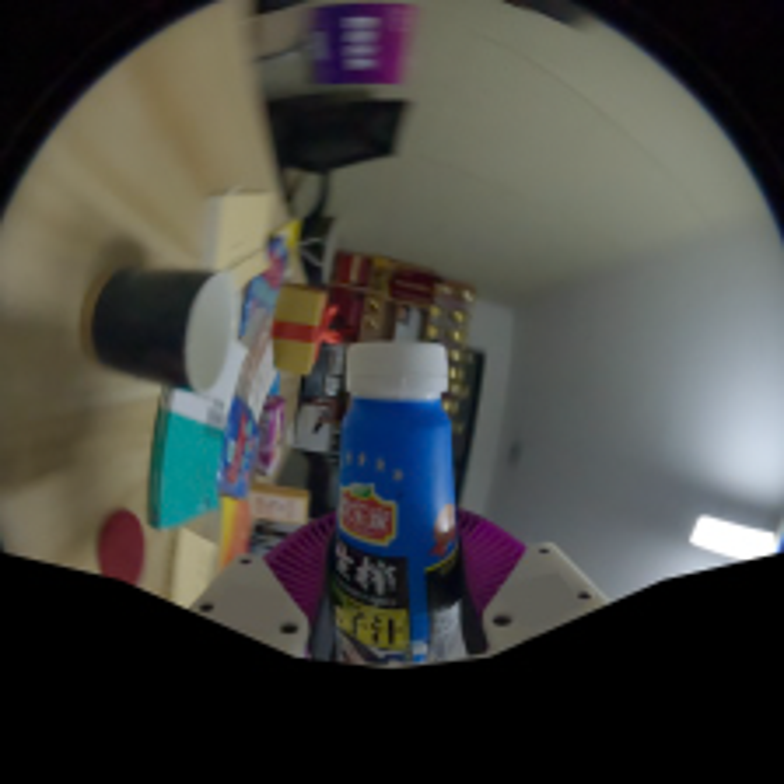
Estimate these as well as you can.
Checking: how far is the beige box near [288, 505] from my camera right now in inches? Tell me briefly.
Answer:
27.3 inches or so.
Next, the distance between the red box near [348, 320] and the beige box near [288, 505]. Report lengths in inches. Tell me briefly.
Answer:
~105.4 inches
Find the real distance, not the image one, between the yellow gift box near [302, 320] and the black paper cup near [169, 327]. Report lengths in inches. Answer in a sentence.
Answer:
It's about 22.0 inches.
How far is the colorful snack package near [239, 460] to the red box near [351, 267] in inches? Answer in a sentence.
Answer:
They're about 117.7 inches apart.
